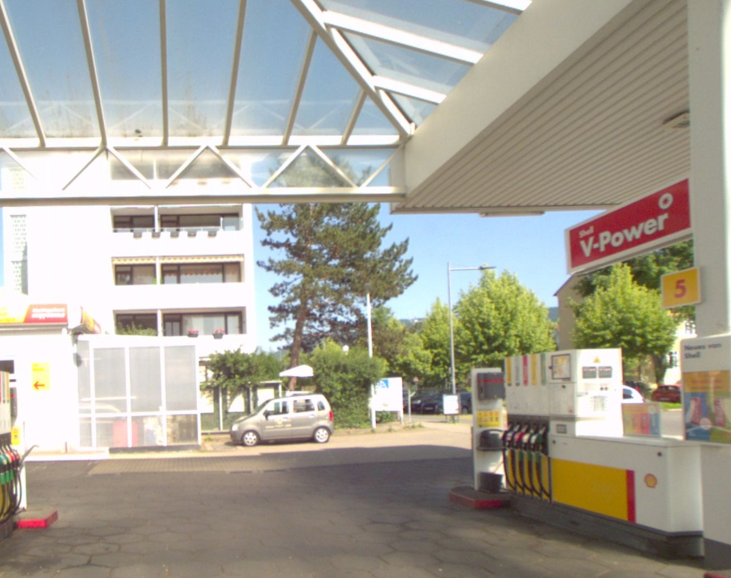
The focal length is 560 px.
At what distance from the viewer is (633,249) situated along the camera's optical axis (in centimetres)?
635

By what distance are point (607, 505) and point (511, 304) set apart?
2939 centimetres

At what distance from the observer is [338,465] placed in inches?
526

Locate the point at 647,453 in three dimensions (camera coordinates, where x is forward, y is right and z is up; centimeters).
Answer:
(607, 254, -159)

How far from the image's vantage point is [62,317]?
14.2 m

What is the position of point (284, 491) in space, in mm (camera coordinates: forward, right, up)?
(9869, -1419, -3630)

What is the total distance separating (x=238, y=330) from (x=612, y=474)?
25.6 m

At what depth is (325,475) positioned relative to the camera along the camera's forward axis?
12040mm

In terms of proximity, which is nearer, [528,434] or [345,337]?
[528,434]

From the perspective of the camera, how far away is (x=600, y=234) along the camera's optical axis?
6.77 m

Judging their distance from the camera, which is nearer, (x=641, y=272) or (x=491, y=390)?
(x=641, y=272)

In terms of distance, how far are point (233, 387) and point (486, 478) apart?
13535 mm

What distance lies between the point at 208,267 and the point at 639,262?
26.3 m

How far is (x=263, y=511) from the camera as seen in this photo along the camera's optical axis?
7.91 metres

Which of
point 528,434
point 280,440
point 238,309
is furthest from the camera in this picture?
point 238,309

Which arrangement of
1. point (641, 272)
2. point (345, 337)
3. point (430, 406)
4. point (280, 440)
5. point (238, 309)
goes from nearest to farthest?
point (641, 272)
point (280, 440)
point (238, 309)
point (345, 337)
point (430, 406)

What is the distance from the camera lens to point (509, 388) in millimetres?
7753

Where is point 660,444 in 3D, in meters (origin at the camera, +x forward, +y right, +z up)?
(6.02, 2.61, -1.49)

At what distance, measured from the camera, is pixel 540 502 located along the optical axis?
7.00m

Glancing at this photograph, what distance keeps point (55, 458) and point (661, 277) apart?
58.9m

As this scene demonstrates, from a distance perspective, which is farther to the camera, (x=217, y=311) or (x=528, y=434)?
(x=217, y=311)

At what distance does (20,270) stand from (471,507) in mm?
29672

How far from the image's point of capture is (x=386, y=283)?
28559 mm
